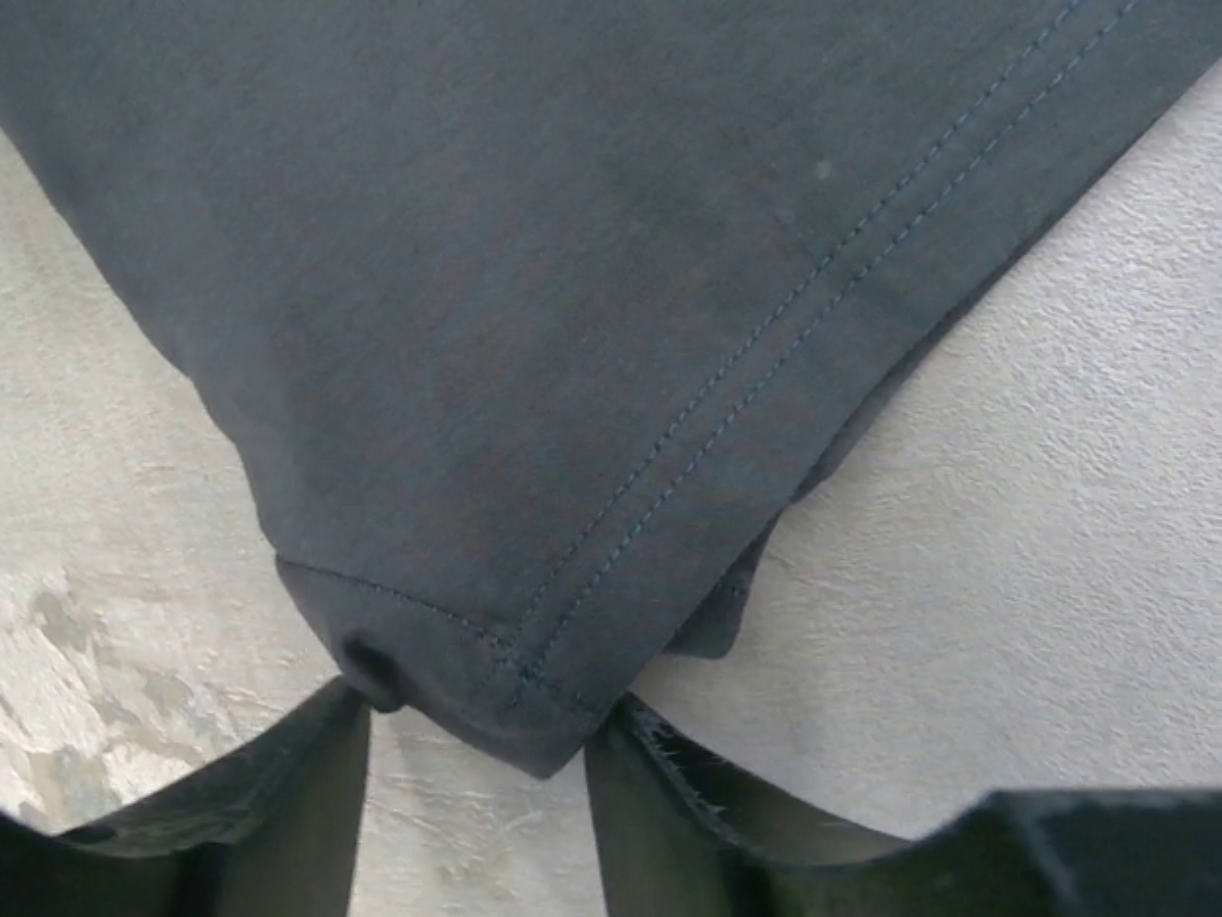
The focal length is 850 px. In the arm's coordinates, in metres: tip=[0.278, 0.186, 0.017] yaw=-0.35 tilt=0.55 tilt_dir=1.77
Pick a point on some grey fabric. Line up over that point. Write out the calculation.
Grey fabric: pixel (543, 255)
Spot straight below the gripper: (473, 690)
Error right in the image ≈ 0.011 m
Error up in the image ≈ 0.072 m
Image right, in the arm's axes = (cos(yaw), sin(yaw)) = (cos(-0.35), sin(-0.35)) = (0.939, -0.343)
Image up, in the arm's axes = (-sin(yaw), cos(yaw)) = (0.343, 0.939)
Move = error right × image right + error up × image up = 0.011 × (0.939, -0.343) + 0.072 × (0.343, 0.939) = (0.035, 0.064) m
Goal = tip + move = (0.278, 0.186) + (0.035, 0.064) = (0.313, 0.250) m
Length of the move = √(0.035² + 0.064²) = 0.073 m
Already lined up (within 0.02 m)? 0.073 ≥ 0.02, so no
